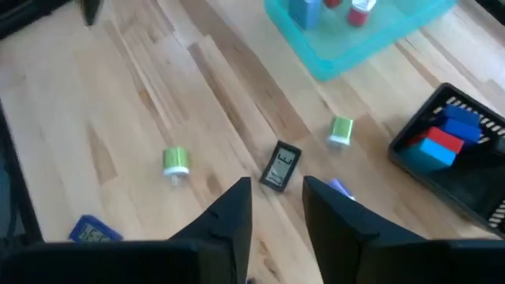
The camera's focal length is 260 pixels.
Prompt: Which side edge of the frame is the red block near (453, 143) farthest from: right or left?
Response: left

Prompt: To find the red block near (453, 143) in a copy of this photo flipped top-to-bottom, should you look on the left or right?
Response: right

